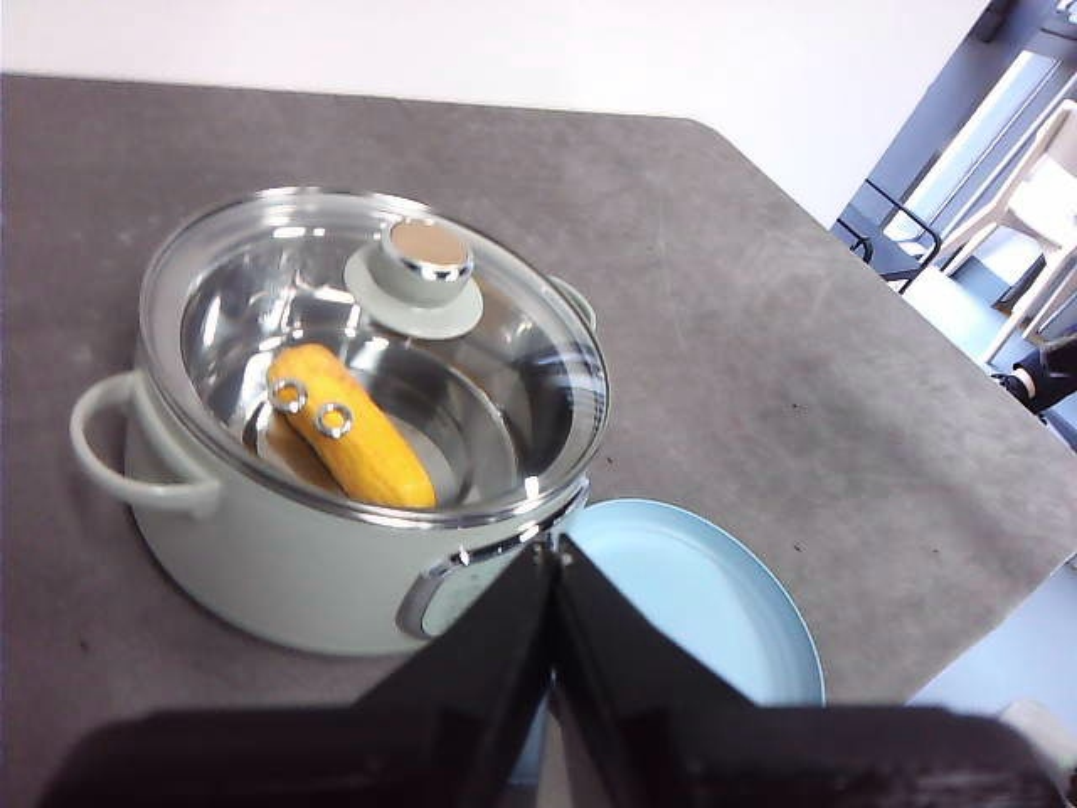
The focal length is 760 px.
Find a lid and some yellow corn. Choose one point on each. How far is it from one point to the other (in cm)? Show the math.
Lid: at (473, 352), depth ~ 49.4 cm
Yellow corn: at (372, 462), depth ~ 39.4 cm
Offset across the image ~ 7.6 cm
Depth offset = 49.4 - 39.4 = 10.0 cm
Straight-line distance = sqrt(offset across the image**2 + depth offset**2) = sqrt(7.6**2 + 10.0**2) = 12.6 cm
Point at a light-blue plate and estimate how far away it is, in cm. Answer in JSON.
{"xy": [700, 588], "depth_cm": 53.3}
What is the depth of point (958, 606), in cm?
62.8
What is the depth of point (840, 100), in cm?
141.8
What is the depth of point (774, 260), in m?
0.955
